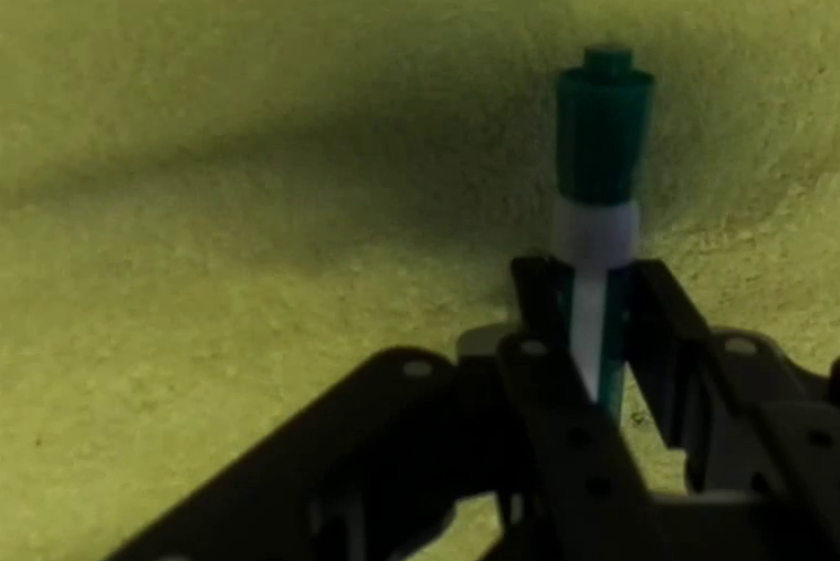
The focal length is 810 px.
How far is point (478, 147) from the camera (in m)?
0.176
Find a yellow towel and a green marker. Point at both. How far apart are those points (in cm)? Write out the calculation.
Yellow towel: at (155, 38), depth ≈ 16.0 cm
Green marker: at (601, 90), depth ≈ 15.0 cm
Gap across the image ≈ 8.7 cm
Depth gap = 16.0 − 15.0 = 1.0 cm
Straight-line distance = √(gap across the image² + depth gap²) = √(8.7² + 1.0²) = 8.8 cm
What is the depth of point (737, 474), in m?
0.112
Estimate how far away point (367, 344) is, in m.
0.184
